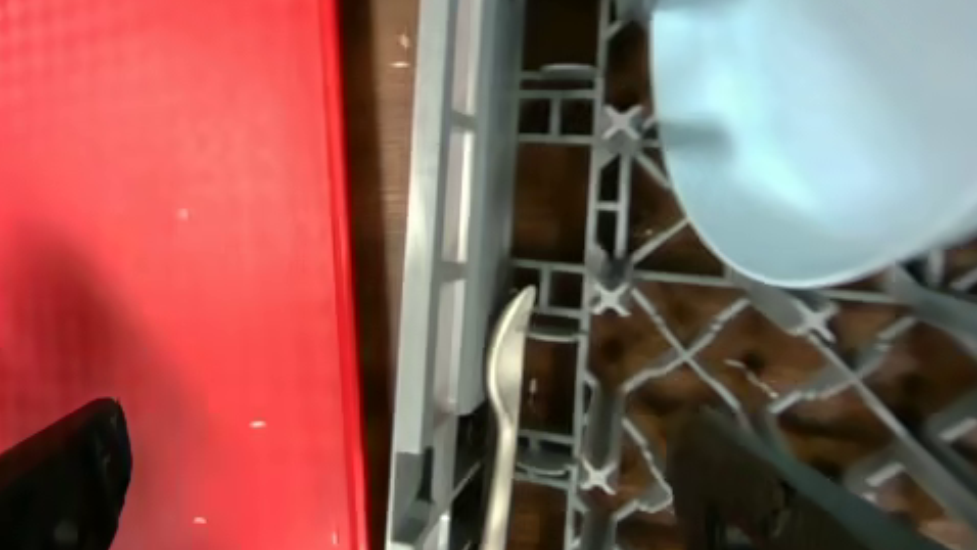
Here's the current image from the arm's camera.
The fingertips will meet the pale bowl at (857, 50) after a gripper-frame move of 4.6 inches to the right, 1.3 inches up and 3.8 inches forward.
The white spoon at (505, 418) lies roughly 7.0 inches from the fingertips.
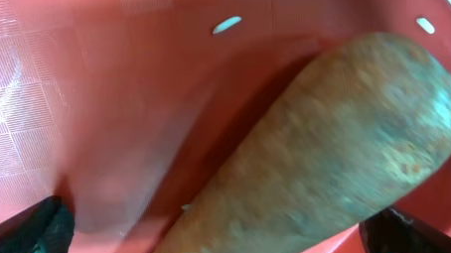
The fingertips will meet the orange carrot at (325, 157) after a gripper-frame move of 1.0 inches to the right, 1.1 inches up and 0.5 inches back.
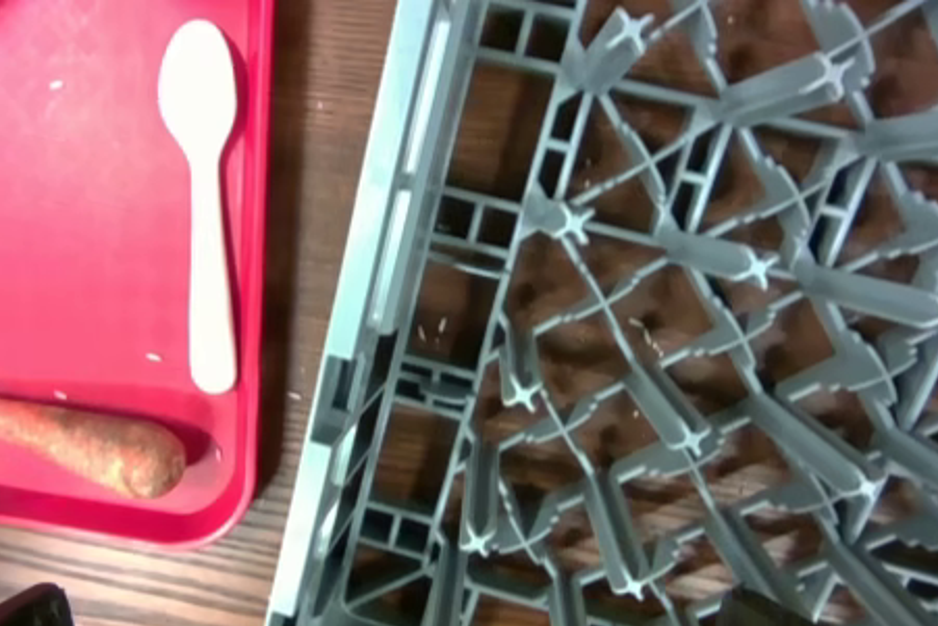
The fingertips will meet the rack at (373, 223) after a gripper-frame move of 0.2 inches to the left, 1.2 inches up and 4.8 inches forward.
